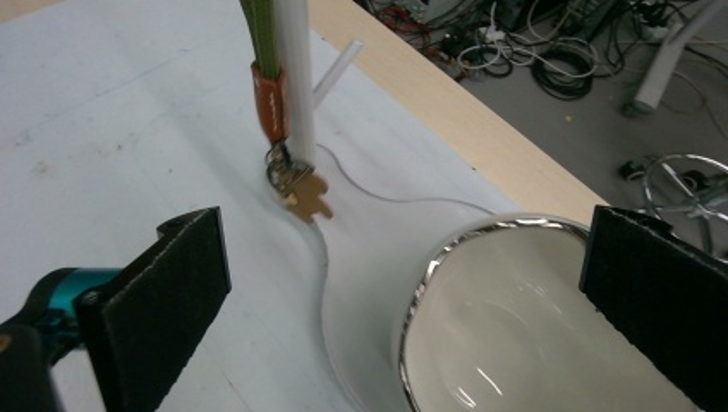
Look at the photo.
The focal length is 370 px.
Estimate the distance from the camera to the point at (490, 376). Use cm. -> Around 22.7 cm.
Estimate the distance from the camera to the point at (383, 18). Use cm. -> 134.1 cm.
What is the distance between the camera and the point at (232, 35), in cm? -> Looks like 36.4 cm.
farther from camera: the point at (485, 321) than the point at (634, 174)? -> no
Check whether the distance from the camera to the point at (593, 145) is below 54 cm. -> no
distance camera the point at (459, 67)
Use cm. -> Close to 126.7 cm.
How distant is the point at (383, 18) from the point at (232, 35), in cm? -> approx 112.0 cm
